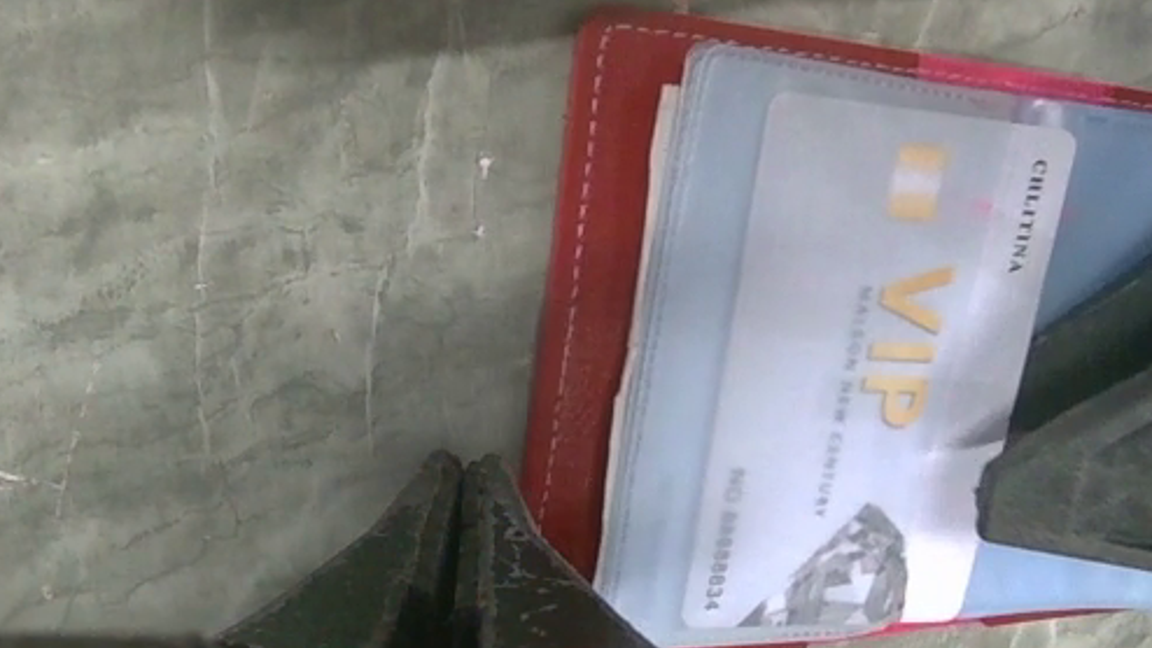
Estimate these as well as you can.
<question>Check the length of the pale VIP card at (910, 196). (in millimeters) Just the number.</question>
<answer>87</answer>
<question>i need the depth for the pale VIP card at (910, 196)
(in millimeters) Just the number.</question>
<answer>154</answer>
